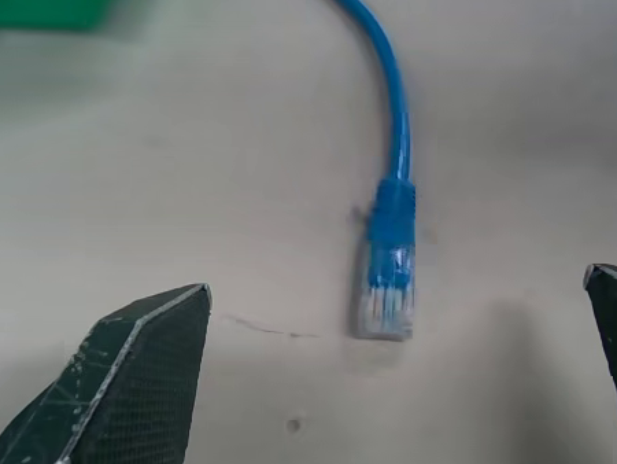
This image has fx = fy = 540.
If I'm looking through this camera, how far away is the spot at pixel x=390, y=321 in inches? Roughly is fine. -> 4 inches
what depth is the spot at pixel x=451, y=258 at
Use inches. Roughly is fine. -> 4 inches
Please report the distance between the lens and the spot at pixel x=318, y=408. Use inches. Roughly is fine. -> 4 inches
